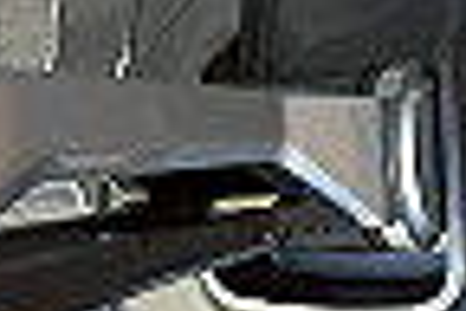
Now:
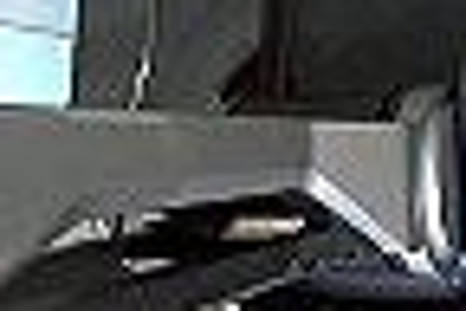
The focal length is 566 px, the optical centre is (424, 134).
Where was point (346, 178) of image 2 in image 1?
[321, 151]
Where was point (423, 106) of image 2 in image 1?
[398, 83]
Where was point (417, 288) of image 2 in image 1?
[399, 265]
